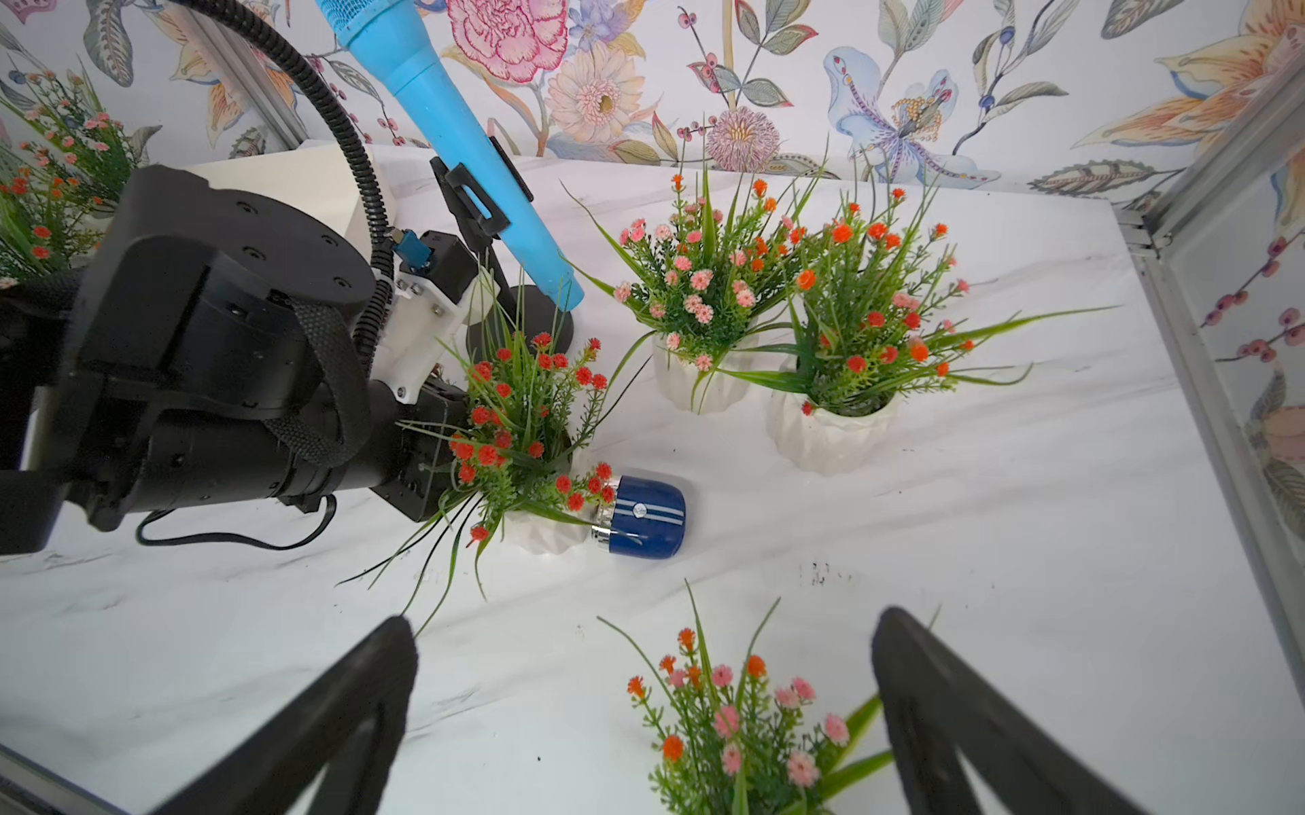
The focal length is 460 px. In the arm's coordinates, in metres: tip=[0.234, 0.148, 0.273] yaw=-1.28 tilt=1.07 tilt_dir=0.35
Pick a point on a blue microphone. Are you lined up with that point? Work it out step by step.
Blue microphone: at (452, 140)
Where the gripper would land if it went straight down: (671, 693)
Gap right in the image ≈ -0.123 m
Gap up in the image ≈ 0.272 m
Image right, in the arm's axes = (cos(yaw), sin(yaw)) = (cos(-1.28), sin(-1.28)) = (0.287, -0.958)
Image up, in the arm's axes = (-sin(yaw), cos(yaw)) = (0.958, 0.287)
Move = gap right * image right + gap up * image up = -0.123 * (0.287, -0.958) + 0.272 * (0.958, 0.287) = (0.225, 0.196) m
Target = tip + move = (0.234, 0.148) + (0.225, 0.196) = (0.459, 0.344) m
Distance to move = sqrt(0.225^2 + 0.196^2) = 0.298 m
Lined up (within 0.02 m)? 0.298 >= 0.02, so no
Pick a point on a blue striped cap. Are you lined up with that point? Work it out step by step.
Blue striped cap: at (647, 515)
Where the gripper would land if it went straight down: (671, 693)
Gap right in the image ≈ -0.019 m
Gap up in the image ≈ 0.112 m
Image right, in the arm's axes = (cos(yaw), sin(yaw)) = (cos(-1.28), sin(-1.28)) = (0.287, -0.958)
Image up, in the arm's axes = (-sin(yaw), cos(yaw)) = (0.958, 0.287)
Move = gap right * image right + gap up * image up = -0.019 * (0.287, -0.958) + 0.112 * (0.958, 0.287) = (0.102, 0.050) m
Target = tip + move = (0.234, 0.148) + (0.102, 0.050) = (0.336, 0.198) m
Distance to move = sqrt(0.102^2 + 0.050^2) = 0.114 m
Lined up (within 0.02 m)? 0.114 >= 0.02, so no
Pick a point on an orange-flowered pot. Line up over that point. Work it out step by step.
Orange-flowered pot: at (832, 439)
Where the gripper would land if it went straight down: (671, 693)
Gap right in the image ≈ 0.121 m
Gap up in the image ≈ 0.154 m
Image right, in the arm's axes = (cos(yaw), sin(yaw)) = (cos(-1.28), sin(-1.28)) = (0.287, -0.958)
Image up, in the arm's axes = (-sin(yaw), cos(yaw)) = (0.958, 0.287)
Move = gap right * image right + gap up * image up = 0.121 * (0.287, -0.958) + 0.154 * (0.958, 0.287) = (0.182, -0.072) m
Target = tip + move = (0.234, 0.148) + (0.182, -0.072) = (0.416, 0.076) m
Distance to move = sqrt(0.182^2 + (-0.072)^2) = 0.196 m
Lined up before moving (within 0.02 m)? 0.196 >= 0.02, so no
